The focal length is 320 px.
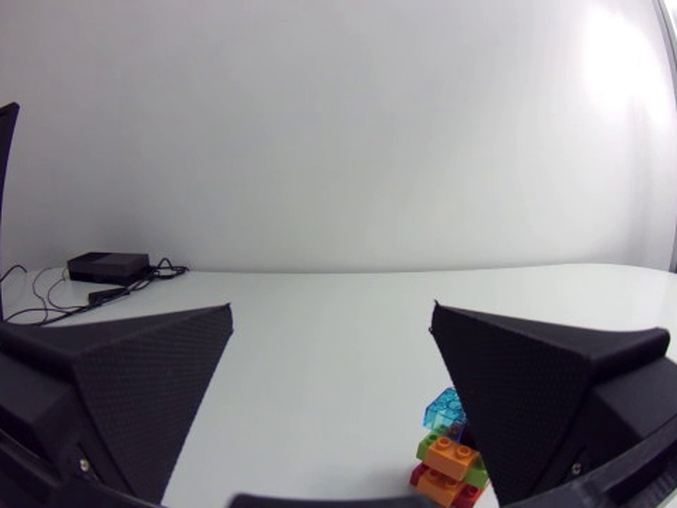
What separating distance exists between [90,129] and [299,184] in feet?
2.256

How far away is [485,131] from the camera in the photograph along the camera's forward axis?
71.6 centimetres

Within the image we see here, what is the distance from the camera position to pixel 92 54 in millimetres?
627

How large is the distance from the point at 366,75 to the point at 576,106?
2.131 ft

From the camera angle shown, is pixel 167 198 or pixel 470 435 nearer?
pixel 470 435

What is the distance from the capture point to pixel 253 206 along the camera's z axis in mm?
772

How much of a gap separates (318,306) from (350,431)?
0.328m

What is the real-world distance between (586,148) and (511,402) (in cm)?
102.6

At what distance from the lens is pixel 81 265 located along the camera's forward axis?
65.5 cm

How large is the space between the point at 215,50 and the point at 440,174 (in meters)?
0.662

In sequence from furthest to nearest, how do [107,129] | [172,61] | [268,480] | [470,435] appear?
[107,129], [172,61], [268,480], [470,435]

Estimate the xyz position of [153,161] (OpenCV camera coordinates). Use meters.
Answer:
(-0.501, -0.242, 0.735)

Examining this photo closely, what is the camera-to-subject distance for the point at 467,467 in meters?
0.165

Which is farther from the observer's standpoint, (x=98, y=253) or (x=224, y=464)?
(x=98, y=253)

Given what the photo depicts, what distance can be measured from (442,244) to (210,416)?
674 mm

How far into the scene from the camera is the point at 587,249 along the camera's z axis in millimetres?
806

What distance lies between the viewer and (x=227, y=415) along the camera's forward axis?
0.308 m

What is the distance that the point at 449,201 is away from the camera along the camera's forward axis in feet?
2.517

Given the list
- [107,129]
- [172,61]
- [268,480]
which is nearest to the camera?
[268,480]

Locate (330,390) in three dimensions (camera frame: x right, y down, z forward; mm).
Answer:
(-8, 165, 364)

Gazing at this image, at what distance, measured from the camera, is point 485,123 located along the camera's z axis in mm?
710

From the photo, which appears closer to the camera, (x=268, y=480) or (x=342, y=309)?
(x=268, y=480)

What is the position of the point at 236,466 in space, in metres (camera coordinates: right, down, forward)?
(-0.092, 0.198, 0.238)
